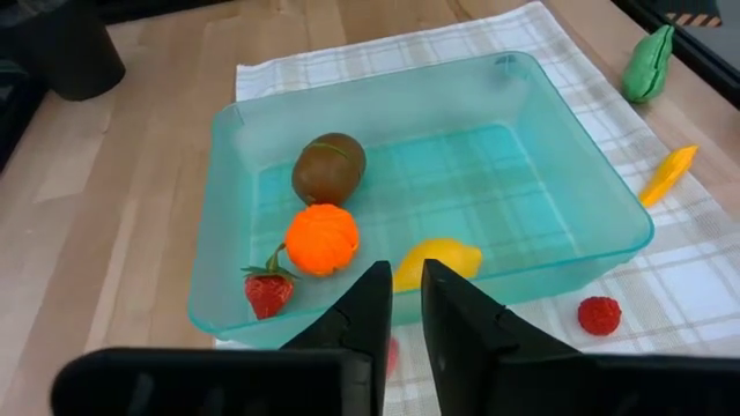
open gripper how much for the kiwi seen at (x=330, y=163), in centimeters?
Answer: 6.1 cm
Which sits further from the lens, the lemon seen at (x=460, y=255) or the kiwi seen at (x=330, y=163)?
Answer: the kiwi
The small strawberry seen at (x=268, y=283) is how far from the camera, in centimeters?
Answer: 24.7 cm
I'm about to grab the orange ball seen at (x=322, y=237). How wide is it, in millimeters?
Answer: 48 mm
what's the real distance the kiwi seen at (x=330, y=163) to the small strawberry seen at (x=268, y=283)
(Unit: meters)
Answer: 0.096 m
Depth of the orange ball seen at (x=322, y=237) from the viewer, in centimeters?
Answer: 25.2 cm
